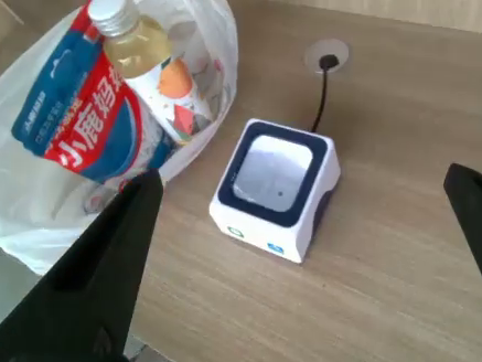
Input: Assuming the camera doesn't move, which way should the bottle @ <154, 72> be pushed sideways so it sits in the horizontal centre of the image?
Output: Right
Input: Should the liquid @ <137, 50> go left or right if it is to be horizontally centred in this photo?
Output: Right
